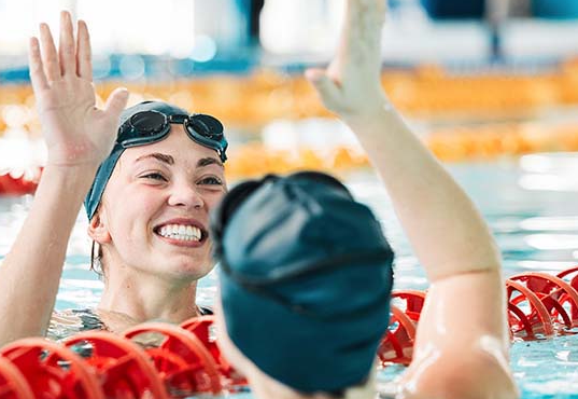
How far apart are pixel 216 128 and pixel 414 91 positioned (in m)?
14.3

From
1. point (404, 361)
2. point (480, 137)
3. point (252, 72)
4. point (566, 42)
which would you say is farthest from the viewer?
point (566, 42)

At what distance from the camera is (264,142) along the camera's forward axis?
12.6m

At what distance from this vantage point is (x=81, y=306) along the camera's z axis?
16.5ft

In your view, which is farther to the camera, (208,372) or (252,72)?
(252,72)

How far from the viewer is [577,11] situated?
90.7ft

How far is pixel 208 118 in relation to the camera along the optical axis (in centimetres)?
348

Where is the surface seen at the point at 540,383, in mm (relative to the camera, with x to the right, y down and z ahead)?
(610, 445, 3152)

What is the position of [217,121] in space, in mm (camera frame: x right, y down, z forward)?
(-192, -210, 3502)

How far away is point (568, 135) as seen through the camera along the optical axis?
12207mm

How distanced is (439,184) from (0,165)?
27.7 ft

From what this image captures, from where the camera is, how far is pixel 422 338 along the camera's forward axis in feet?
7.98

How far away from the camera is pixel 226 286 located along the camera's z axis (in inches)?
79.4

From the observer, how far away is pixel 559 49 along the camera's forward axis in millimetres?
25693

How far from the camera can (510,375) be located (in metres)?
2.42

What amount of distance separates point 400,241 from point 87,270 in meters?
1.68

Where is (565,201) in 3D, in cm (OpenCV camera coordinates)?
(176, 1, 834)

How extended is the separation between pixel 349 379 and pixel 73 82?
3.92 feet

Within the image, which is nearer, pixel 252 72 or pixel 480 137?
pixel 480 137

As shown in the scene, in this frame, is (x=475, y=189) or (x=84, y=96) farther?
(x=475, y=189)

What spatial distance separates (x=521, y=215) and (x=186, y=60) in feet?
45.4

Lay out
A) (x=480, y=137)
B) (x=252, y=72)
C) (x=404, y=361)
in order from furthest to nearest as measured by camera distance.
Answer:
(x=252, y=72) → (x=480, y=137) → (x=404, y=361)

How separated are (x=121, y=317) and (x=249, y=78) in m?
15.8
